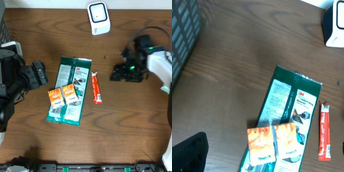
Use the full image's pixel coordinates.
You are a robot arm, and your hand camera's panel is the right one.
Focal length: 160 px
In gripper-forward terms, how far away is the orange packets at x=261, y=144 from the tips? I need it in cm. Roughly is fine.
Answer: 17 cm
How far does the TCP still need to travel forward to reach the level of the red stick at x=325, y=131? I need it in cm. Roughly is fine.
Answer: 24 cm
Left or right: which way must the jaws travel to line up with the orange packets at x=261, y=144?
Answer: left
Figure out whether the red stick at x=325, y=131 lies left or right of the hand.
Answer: right
